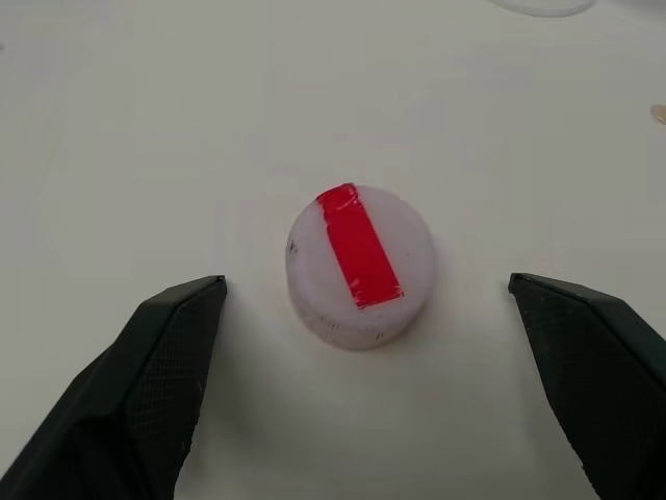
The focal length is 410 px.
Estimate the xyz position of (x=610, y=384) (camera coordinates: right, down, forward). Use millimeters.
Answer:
(47, 22, 67)

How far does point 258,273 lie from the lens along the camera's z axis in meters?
0.105

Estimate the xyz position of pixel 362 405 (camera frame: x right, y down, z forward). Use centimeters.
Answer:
(0.8, 3.6, 9.5)

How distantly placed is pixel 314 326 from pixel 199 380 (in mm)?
27

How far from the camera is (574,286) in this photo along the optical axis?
0.084 meters

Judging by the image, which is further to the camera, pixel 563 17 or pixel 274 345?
pixel 563 17

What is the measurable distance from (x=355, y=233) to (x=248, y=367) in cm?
4.0

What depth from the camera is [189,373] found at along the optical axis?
0.076 meters

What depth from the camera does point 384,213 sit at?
92mm

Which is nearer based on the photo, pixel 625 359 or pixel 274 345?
pixel 625 359

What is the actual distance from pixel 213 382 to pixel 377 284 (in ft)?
0.144

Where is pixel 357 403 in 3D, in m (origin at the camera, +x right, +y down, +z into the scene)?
(0.007, 0.035, 0.095)

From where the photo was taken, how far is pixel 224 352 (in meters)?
0.097

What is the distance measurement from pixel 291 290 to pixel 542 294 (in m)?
0.053

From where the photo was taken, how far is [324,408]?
0.308ft

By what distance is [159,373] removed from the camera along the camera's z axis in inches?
2.57

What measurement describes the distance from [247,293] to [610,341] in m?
0.076

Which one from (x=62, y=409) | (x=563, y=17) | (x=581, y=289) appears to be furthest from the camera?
(x=563, y=17)

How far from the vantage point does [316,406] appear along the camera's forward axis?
0.308ft

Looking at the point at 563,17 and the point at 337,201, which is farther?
the point at 563,17

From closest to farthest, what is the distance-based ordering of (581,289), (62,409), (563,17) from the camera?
(62,409)
(581,289)
(563,17)

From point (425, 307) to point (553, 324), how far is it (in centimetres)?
2.9

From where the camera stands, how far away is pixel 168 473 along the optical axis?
2.61 inches
